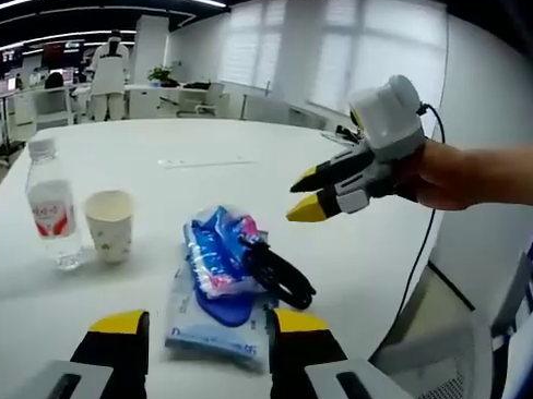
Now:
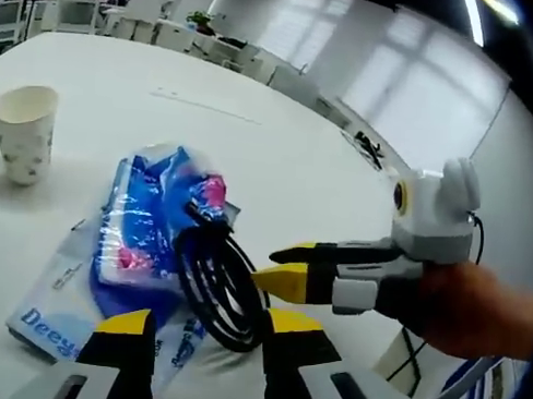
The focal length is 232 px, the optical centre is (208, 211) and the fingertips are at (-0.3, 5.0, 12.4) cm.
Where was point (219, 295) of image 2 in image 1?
[275, 286]
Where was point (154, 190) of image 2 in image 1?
[210, 238]
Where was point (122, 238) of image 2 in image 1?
[208, 271]
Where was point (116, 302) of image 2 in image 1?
[219, 307]
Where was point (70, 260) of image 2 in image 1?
[182, 294]
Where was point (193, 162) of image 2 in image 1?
[230, 213]
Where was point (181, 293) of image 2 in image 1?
[255, 290]
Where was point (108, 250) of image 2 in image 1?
[203, 280]
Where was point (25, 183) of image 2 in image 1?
[119, 260]
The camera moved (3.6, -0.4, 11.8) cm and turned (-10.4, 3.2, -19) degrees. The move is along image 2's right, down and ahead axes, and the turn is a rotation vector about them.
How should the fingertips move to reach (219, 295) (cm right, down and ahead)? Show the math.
Match in image 1: (275, 286)
Lens distortion: too large to triangulate
Estimated depth ≈ 15.6 cm
Right of the camera ≈ 0.8 cm
Down from the camera ≈ 6.0 cm
From the fingertips = (right, down, depth) − fingertips = (0.8, 6.0, 15.6) − (-0.3, 5.0, 12.4) = (1.1, 1.0, 3.2) cm
Would the fingertips close on that exact spot? no
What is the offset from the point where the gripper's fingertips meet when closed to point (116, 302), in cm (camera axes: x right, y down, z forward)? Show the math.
Match in image 1: (219, 307)
Lens distortion: too large to triangulate
Estimated depth ≈ 14.5 cm
Right of the camera ≈ -6.5 cm
Down from the camera ≈ 6.4 cm
From the fingertips = (right, down, depth) − fingertips = (-6.5, 6.4, 14.5) − (-0.3, 5.0, 12.4) = (-6.2, 1.4, 2.1) cm
Would the fingertips close on that exact spot? no
